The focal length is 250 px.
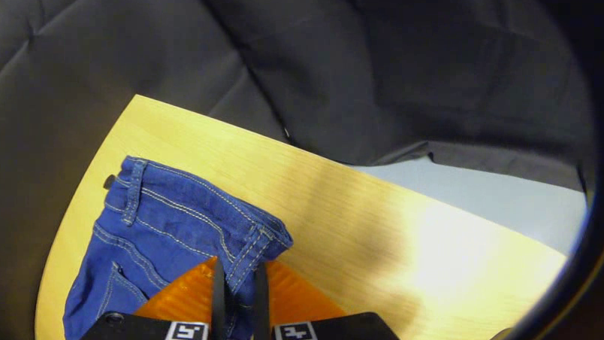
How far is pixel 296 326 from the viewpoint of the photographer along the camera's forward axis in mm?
67

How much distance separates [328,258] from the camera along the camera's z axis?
6.29 inches

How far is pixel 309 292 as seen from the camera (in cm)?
10.1

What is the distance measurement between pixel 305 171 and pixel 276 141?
4.1cm

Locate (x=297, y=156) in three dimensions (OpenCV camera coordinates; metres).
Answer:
(-0.004, -0.013, 0.194)

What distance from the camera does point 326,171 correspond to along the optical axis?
0.184 meters

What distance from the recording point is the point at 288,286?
0.106 meters

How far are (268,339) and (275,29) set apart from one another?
46.6 cm

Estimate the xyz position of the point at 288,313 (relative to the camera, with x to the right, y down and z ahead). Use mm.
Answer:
(-1, 66, 83)

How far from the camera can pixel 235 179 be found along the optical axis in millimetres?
195

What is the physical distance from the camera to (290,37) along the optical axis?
1.261 ft

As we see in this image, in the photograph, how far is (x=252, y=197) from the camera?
7.31 inches

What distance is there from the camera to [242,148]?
0.208m

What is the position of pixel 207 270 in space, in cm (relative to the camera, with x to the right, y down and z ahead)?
(-4.8, 6.4, 11.5)

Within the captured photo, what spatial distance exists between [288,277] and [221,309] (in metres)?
0.042
